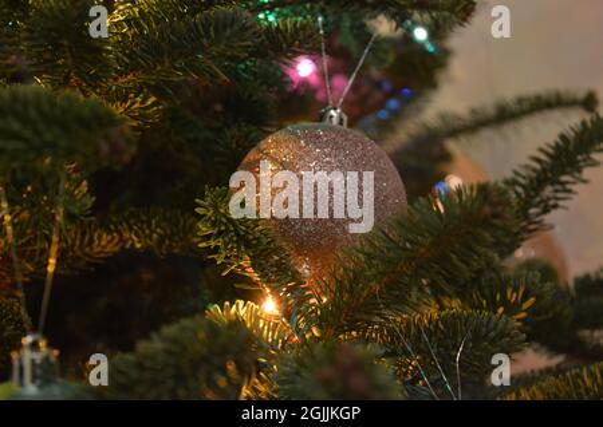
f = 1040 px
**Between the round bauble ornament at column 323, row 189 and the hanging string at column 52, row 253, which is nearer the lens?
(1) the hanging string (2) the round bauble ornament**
(1)

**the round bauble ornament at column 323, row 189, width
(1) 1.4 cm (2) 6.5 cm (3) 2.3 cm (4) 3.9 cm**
(2)

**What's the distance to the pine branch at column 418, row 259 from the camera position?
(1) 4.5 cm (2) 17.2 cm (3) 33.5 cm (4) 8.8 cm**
(3)

